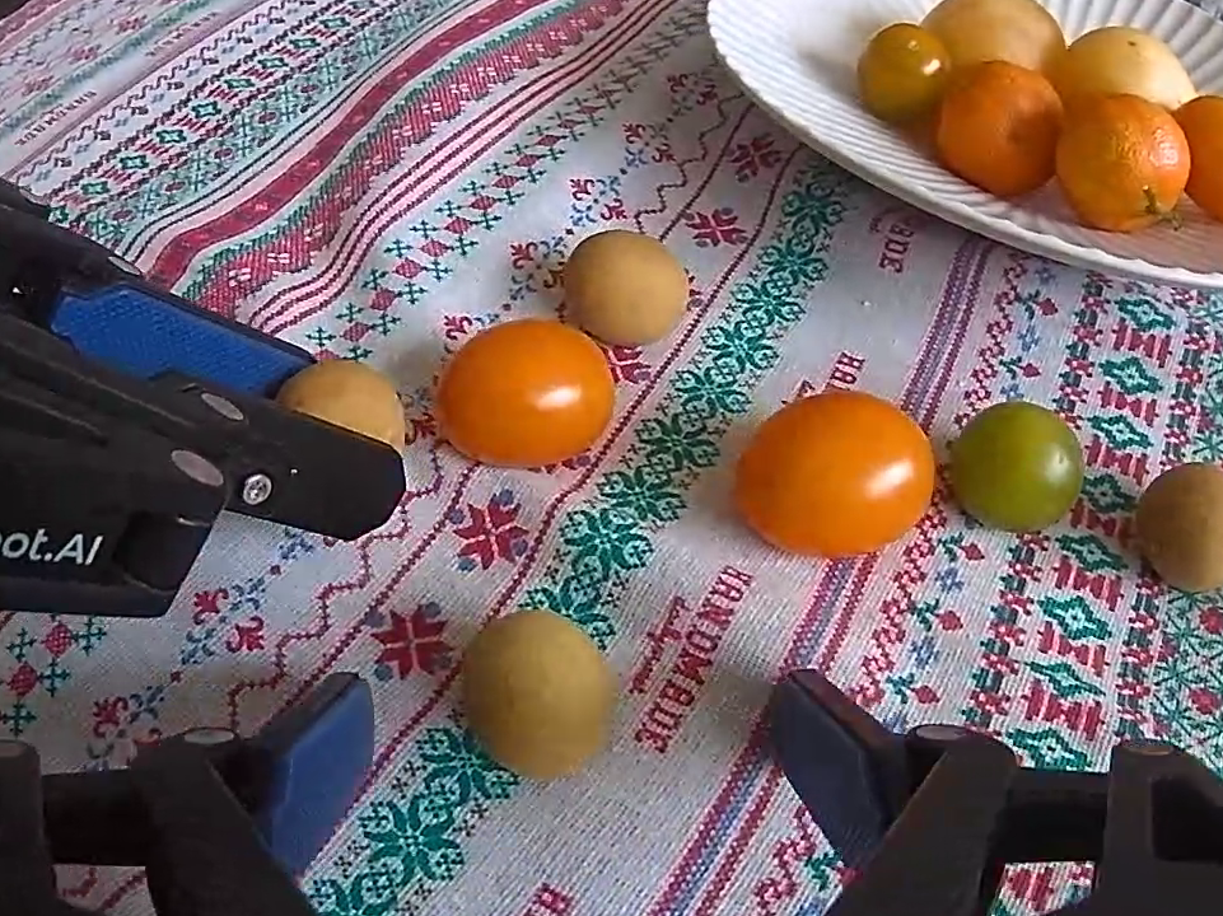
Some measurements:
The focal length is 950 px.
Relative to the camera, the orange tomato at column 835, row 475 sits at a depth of one hundred sixty-eight millimetres.
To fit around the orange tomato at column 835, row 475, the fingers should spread thirty-eight millimetres.
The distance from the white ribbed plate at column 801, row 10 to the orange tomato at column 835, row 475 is one hundred eighty-nine millimetres.
